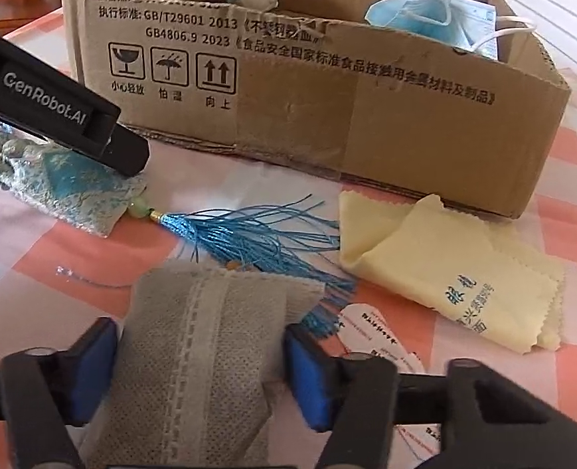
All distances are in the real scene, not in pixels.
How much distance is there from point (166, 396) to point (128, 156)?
0.099 meters

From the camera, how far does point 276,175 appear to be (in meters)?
0.248

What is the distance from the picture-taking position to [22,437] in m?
0.059

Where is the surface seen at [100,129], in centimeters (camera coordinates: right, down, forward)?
(-5.8, -3.3, 14.4)

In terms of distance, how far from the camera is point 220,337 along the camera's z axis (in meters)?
0.123

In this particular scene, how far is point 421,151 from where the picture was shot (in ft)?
0.743

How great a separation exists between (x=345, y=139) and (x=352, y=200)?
0.029 m

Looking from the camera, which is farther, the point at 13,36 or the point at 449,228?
the point at 13,36

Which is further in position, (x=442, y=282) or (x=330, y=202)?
(x=330, y=202)

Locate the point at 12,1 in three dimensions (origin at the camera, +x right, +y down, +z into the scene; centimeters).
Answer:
(-41.2, -36.2, 61.2)

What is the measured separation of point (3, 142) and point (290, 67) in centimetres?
13.7

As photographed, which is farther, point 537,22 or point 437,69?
point 537,22

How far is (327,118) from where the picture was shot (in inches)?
8.98

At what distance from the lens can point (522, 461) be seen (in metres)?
0.061

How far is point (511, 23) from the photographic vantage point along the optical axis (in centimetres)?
29.4

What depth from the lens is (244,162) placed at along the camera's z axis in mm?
253

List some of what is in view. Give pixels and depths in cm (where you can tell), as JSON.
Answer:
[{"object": "blue tassel", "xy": [257, 241], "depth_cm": 20.7}, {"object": "yellow cloth", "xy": [450, 268], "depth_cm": 20.1}, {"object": "grey lace sachet", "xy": [198, 361]}, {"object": "brocade sachet", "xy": [58, 181], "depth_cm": 19.1}]

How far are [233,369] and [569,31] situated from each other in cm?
57.7
